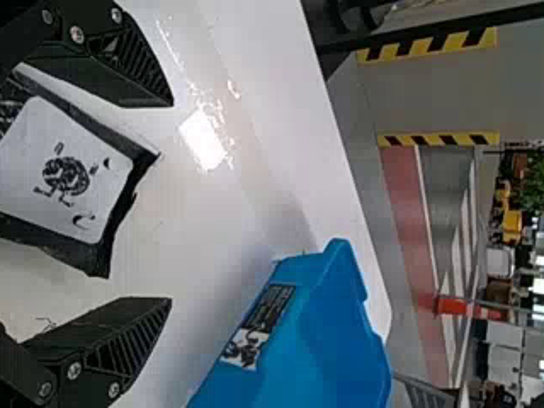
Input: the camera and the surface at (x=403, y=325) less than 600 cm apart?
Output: yep
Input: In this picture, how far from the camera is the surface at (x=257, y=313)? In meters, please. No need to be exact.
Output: 0.36
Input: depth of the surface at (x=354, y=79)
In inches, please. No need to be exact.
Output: 89
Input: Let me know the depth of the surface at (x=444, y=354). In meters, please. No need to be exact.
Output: 5.26
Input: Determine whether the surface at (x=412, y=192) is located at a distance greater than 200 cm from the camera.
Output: yep
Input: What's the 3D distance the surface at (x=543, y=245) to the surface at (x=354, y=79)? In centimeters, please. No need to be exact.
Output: 853
